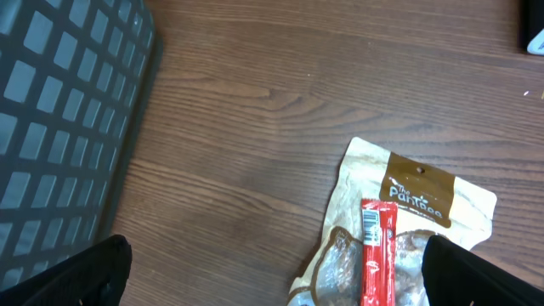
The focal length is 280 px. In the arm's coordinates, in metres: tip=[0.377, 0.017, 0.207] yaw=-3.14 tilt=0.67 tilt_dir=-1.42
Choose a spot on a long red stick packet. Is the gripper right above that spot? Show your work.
Long red stick packet: at (378, 211)
Where the gripper would land: (294, 225)
Error right in the image ≈ 0.082 m
Error up in the image ≈ 0.016 m
Image right, in the arm's axes = (cos(yaw), sin(yaw)) = (cos(-3.14), sin(-3.14)) = (-1.000, -0.002)
Image up, in the arm's axes = (-sin(yaw), cos(yaw)) = (0.002, -1.000)
Move = error right × image right + error up × image up = 0.082 × (-1.000, -0.002) + 0.016 × (0.002, -1.000) = (-0.082, -0.016) m
Goal = tip + move = (0.377, 0.017) + (-0.082, -0.016) = (0.295, 0.001) m
Length of the move = √((-0.082)² + (-0.016)²) = 0.084 m
Lined up (within 0.02 m)? 0.084 ≥ 0.02, so no
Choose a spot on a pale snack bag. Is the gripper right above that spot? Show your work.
Pale snack bag: at (446, 207)
Where the gripper would land: (294, 225)
Error right in the image ≈ 0.150 m
Error up in the image ≈ 0.020 m
Image right, in the arm's axes = (cos(yaw), sin(yaw)) = (cos(-3.14), sin(-3.14)) = (-1.000, -0.002)
Image up, in the arm's axes = (-sin(yaw), cos(yaw)) = (0.002, -1.000)
Move = error right × image right + error up × image up = 0.150 × (-1.000, -0.002) + 0.020 × (0.002, -1.000) = (-0.150, -0.020) m
Goal = tip + move = (0.377, 0.017) + (-0.150, -0.020) = (0.227, -0.003) m
Length of the move = √((-0.150)² + (-0.020)²) = 0.151 m
Lined up (within 0.02 m)? 0.151 ≥ 0.02, so no
